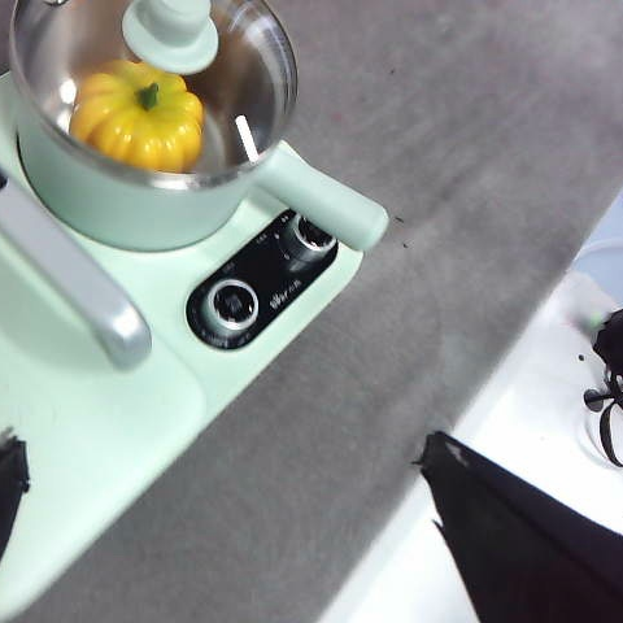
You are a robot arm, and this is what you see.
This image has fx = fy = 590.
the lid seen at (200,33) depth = 296mm
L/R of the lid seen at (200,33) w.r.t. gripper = Left
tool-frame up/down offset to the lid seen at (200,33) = Up 98mm
